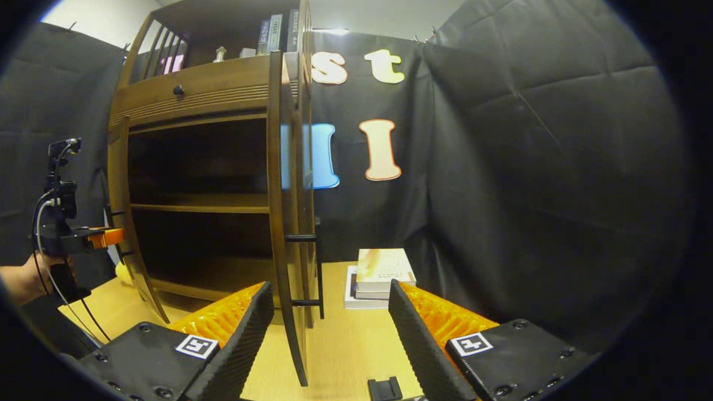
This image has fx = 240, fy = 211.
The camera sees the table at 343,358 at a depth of 44.7 cm.
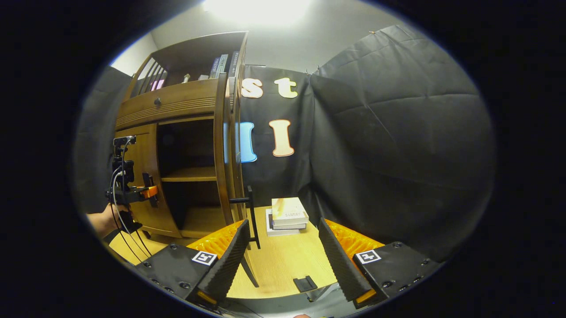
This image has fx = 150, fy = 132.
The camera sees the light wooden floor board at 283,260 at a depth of 43.8 cm.
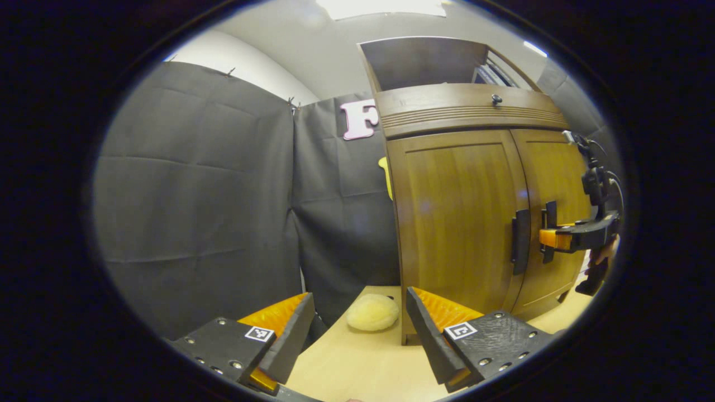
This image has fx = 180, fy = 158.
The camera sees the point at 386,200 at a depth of 77.1 cm.
